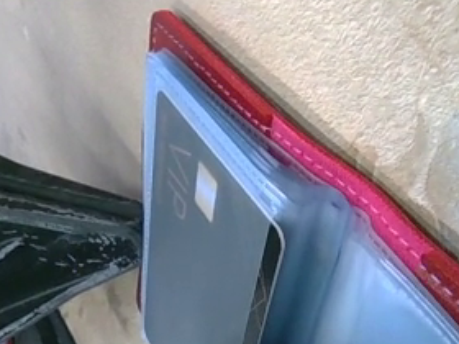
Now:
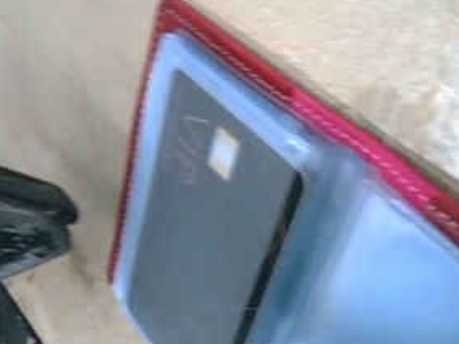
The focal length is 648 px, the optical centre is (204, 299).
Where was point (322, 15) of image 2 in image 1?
[300, 61]
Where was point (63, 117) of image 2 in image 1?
[94, 157]
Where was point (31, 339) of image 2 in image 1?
out of view
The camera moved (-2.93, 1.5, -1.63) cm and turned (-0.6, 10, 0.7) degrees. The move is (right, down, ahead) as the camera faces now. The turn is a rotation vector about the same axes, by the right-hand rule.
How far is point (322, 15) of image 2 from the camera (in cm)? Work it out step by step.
Match in image 1: (300, 61)
Lens distortion: small
Without the rotation = (300, 61) rotated by (0.6, -10, -0.7) degrees = (183, 55)
Parallax in x = 183 - 322 = -139 px
Pixels from centre = 183 - 204 = -21 px
Depth = (focal length × move right - pixels from centre × move ahead) / parallax = (648 × (-2.93) - (-21) × (-1.63)) / (-139) = (-1898.64 - 34.23) / (-139) = -1932.87 / (-139) = 13.9 cm
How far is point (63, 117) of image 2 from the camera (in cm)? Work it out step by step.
Match in image 1: (94, 157)
Lens distortion: small
Without the rotation = (94, 157) rotated by (0.6, -10, -0.7) degrees = (-30, 145)
Parallax in x = -30 - 63 = -93 px
Pixels from centre = -30 - 204 = -234 px
Depth = (focal length × move right - pixels from centre × move ahead) / parallax = (648 × (-2.93) - (-234) × (-1.63)) / (-93) = (-1898.64 - 381.42) / (-93) = -2280.06 / (-93) = 24.5 cm
